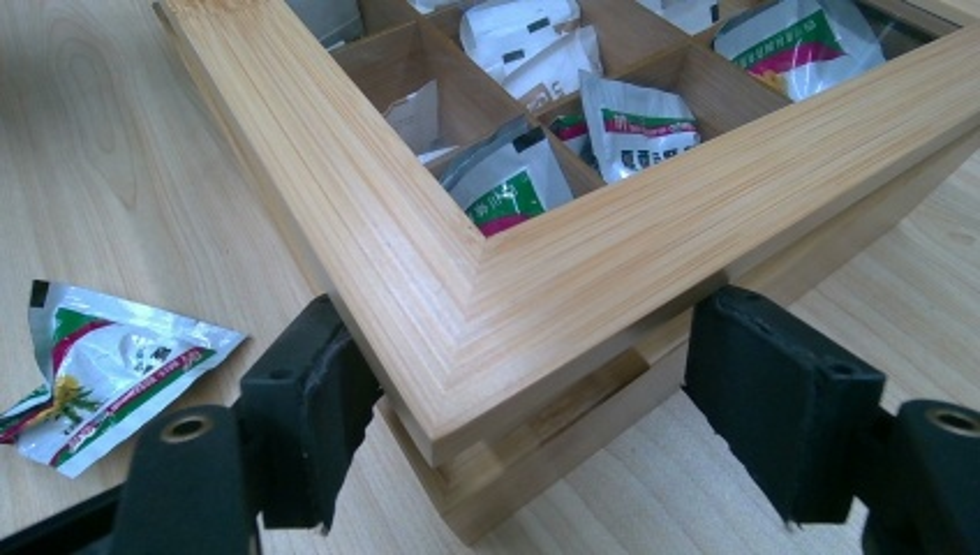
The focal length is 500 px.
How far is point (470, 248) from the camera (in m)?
0.078
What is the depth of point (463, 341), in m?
0.069
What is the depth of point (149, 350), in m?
0.191
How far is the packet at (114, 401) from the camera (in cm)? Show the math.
True span ~ 6.0 cm
Endpoints: (100, 456), (140, 304)
Apparent span = sqrt((140 - 100)**2 + (456 - 304)**2) = 157 px
Depth = focal length * true span / apparent span = 500 * 6.0 / 157 = 19.1 cm
